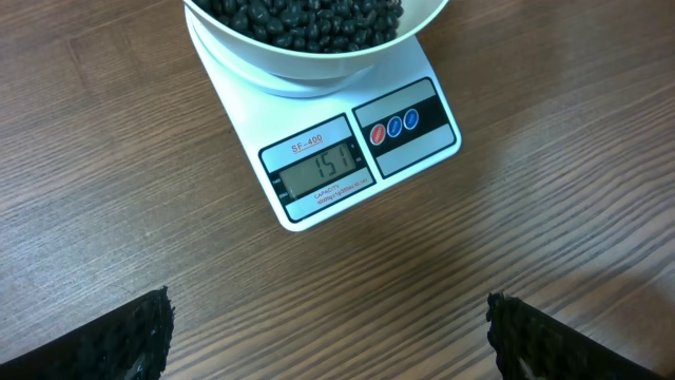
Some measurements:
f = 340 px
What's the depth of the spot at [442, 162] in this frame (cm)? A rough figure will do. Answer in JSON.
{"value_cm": 28}
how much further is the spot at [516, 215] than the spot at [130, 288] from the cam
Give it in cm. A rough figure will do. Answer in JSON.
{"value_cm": 6}
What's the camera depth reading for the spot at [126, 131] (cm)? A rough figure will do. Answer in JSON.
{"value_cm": 24}
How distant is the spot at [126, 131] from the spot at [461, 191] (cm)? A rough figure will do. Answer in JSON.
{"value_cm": 26}
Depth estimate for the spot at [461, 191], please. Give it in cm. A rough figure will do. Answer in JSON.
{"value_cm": 28}
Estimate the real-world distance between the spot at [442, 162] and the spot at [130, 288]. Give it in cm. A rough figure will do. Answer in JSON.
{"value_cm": 25}
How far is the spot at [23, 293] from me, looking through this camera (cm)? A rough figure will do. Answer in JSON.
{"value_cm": 22}
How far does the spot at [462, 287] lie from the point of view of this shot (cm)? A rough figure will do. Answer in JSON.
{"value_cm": 27}
